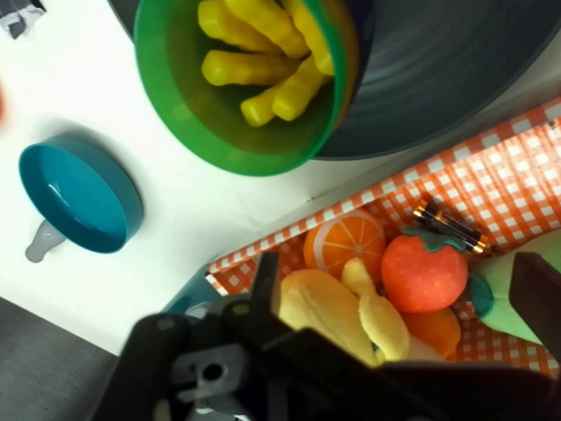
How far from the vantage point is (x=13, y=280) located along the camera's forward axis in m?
0.56

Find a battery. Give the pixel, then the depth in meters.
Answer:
[450,226], 0.258 meters

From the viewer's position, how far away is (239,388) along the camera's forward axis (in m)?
0.12

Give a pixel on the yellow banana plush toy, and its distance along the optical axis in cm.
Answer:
(322,299), 23.9 cm

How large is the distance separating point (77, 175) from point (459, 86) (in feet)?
1.08

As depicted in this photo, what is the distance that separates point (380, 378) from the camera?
0.265 feet

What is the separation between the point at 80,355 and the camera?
37.83 inches

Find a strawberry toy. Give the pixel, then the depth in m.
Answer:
[424,272], 0.243 m

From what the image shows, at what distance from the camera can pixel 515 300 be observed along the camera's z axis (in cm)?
14.9

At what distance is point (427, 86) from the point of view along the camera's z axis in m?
0.22

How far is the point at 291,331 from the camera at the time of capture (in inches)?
3.93

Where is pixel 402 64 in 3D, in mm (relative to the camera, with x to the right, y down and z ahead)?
(67, -80, 230)

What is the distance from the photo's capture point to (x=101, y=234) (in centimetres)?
42.2

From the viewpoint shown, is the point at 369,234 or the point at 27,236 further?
the point at 27,236

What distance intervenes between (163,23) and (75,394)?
964mm

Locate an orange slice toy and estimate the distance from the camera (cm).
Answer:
(357, 239), 26.3 cm

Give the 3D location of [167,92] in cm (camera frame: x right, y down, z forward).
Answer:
(-4.4, -4.6, 17.2)

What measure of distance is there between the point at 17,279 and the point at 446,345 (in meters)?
0.52

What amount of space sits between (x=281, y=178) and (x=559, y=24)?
0.627 feet

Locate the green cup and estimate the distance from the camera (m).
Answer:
[180,110], 0.175 m

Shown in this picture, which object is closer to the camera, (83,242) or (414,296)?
(414,296)

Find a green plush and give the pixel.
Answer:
(559, 264)

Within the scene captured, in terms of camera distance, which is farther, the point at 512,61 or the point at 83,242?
the point at 83,242
